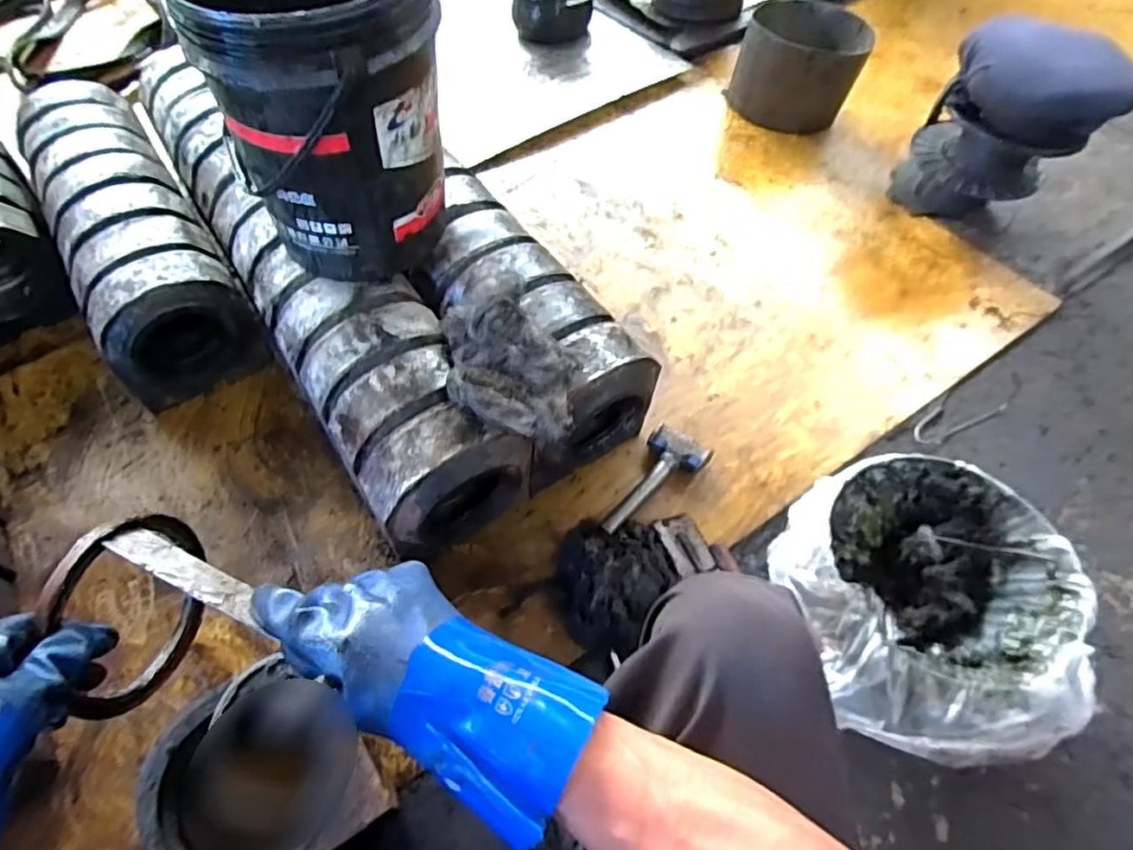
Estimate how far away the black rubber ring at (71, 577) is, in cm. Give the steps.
Edges: (121, 522), (121, 715)
Real size ≈ 15.6 cm
Apparent size = 715 - 522 = 193 px
Focal length ≈ 630 px
Distance from the camera = focal length * real size / apparent size = 630 * 15.6 / 193 = 50.9 cm
